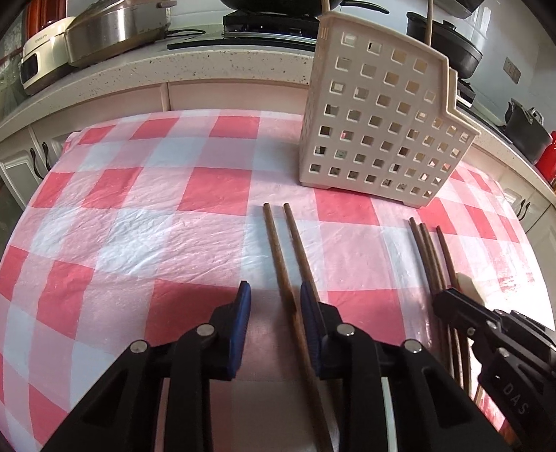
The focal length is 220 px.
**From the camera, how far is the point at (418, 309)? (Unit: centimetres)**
Approx. 13.6 cm.

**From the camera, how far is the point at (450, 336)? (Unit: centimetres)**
Approx. 12.0 cm.

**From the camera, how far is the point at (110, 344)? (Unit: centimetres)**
Approx. 9.6 cm.

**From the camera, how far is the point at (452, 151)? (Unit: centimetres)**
Approx. 14.5 cm.

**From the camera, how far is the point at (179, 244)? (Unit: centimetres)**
Approx. 14.9 cm.

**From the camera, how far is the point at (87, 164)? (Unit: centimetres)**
Approx. 19.6 cm.

